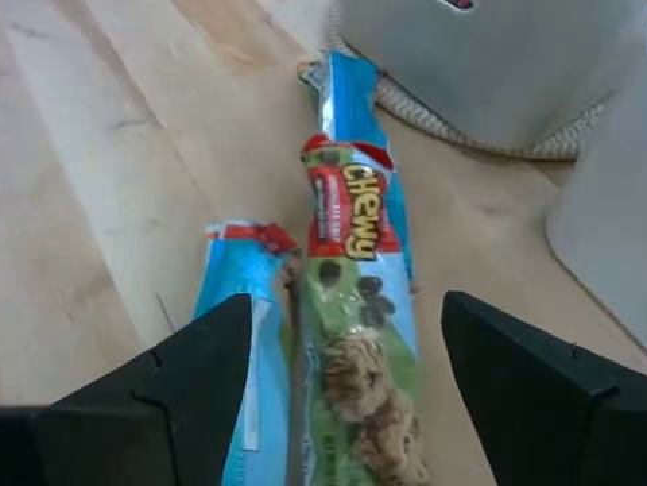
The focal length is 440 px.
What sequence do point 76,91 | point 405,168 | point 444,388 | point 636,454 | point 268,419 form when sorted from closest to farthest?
point 636,454, point 268,419, point 444,388, point 405,168, point 76,91

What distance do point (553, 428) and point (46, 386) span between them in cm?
14.7

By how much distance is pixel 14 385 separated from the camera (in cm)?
14.1

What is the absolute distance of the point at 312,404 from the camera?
12.4cm

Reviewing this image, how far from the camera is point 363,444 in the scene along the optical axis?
0.120 m

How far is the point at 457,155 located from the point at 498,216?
0.034m

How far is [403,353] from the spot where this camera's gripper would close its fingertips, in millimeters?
30

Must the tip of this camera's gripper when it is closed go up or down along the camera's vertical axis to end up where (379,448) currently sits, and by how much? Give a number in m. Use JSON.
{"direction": "down", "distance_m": 0.038}

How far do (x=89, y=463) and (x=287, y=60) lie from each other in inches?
8.75

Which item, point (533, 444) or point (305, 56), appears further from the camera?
point (305, 56)

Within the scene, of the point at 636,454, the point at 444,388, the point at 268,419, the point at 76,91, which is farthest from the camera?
the point at 76,91

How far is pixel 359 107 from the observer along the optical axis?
17.7cm

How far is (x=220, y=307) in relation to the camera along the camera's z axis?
0.095 meters

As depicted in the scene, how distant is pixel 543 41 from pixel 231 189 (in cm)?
12.5

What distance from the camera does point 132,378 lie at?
63 mm

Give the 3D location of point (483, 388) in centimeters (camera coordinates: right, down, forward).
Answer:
(3.2, 2.9, 8.8)

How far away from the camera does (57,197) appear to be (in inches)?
7.10

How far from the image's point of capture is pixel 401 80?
197 mm

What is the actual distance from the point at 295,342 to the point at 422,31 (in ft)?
0.412

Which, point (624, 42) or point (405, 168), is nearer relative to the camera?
point (624, 42)

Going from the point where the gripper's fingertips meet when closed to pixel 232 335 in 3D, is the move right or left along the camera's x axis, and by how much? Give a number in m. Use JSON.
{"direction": "left", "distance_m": 0.027}

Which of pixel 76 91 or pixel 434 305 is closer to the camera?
pixel 434 305

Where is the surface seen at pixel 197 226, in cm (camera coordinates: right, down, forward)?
(-5.0, -0.7, 17.5)

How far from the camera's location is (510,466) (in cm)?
7.9

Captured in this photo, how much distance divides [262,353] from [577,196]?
11.7 cm

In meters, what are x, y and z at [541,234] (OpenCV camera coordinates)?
(0.088, -0.004, 0.178)

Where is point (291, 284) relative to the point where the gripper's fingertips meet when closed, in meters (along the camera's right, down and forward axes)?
(-0.019, -0.004, 0.034)
